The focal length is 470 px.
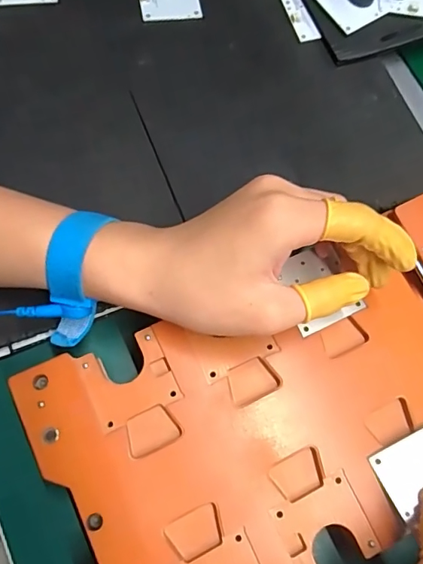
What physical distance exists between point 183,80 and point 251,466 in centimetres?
26.4

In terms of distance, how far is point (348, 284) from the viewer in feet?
0.771

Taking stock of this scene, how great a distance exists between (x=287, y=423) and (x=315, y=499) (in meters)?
0.041

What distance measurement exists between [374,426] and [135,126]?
0.246m

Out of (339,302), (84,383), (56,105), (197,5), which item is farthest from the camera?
(197,5)

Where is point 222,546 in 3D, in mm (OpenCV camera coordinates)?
(6, 133, 235)

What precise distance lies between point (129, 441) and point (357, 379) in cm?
13.1

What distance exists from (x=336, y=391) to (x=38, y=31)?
317mm

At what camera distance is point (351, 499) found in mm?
243

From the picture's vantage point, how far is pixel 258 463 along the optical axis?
0.247m

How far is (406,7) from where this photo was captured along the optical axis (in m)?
0.359

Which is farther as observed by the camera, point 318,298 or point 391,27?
point 391,27

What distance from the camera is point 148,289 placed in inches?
9.16

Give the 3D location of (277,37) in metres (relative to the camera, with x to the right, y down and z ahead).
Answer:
(0.051, -0.186, 0.361)

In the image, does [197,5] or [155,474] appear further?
[197,5]

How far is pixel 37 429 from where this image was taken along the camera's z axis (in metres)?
0.248

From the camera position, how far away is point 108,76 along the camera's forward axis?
0.337 m

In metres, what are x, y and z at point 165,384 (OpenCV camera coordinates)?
(-0.025, 0.057, 0.259)

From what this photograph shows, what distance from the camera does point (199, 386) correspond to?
0.852ft

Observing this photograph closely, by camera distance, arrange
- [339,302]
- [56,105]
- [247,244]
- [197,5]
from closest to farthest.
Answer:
[247,244] → [339,302] → [56,105] → [197,5]

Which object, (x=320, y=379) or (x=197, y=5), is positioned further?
(x=197, y=5)

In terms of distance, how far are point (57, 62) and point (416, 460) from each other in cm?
33.8

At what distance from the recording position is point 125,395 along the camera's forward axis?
256 millimetres
